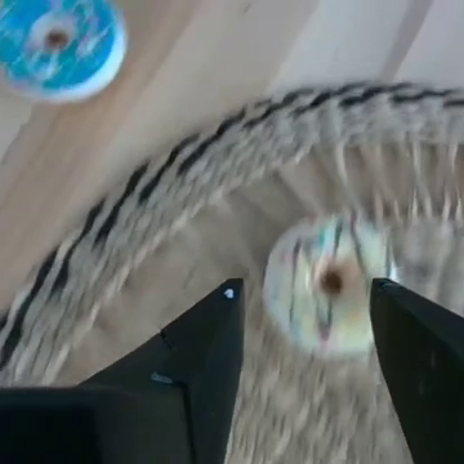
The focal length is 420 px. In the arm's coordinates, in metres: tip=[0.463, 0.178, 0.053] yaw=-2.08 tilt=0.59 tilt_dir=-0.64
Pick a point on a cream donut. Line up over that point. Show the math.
Cream donut: pixel (326, 284)
Where the gripper would land: (298, 307)
Error right in the picture: about 0.009 m
Error up in the picture: about 0.008 m
Picture right, in the arm's axes = (cos(yaw), sin(yaw)) = (cos(-2.08), sin(-2.08)) = (-0.487, -0.873)
Picture up, in the arm's axes = (-sin(yaw), cos(yaw)) = (0.873, -0.487)
Move = error right * picture right + error up * picture up = 0.009 * (-0.487, -0.873) + 0.008 * (0.873, -0.487) = (0.003, -0.012) m
Goal = tip + move = (0.463, 0.178) + (0.003, -0.012) = (0.466, 0.166) m
Distance to move = sqrt(0.003^2 + (-0.012)^2) = 0.012 m
Lined up already (within 0.02 m)? 0.012 < 0.02, so yes
